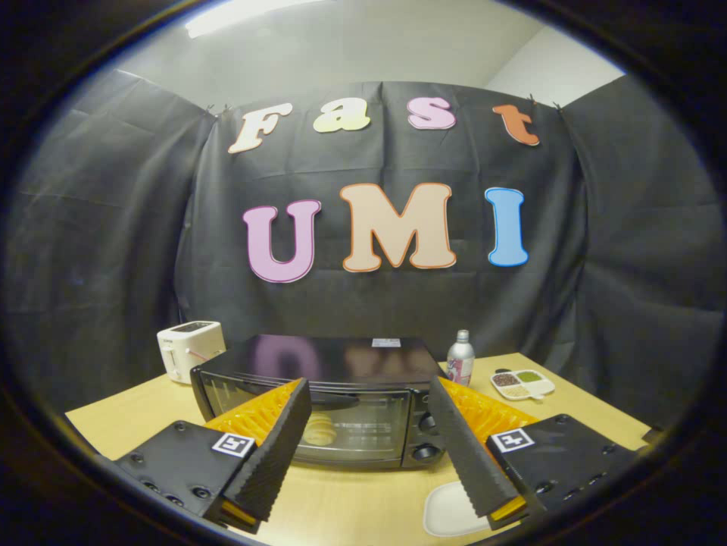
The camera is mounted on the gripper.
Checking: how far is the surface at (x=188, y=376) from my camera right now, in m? 0.476 m.
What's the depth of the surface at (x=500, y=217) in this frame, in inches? 28.5 in.
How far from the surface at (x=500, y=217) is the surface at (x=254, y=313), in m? 0.939 m.
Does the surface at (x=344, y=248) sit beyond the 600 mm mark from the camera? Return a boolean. True
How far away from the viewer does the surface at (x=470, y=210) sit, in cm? 73.3 cm.
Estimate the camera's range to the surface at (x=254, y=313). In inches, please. 32.2 in.
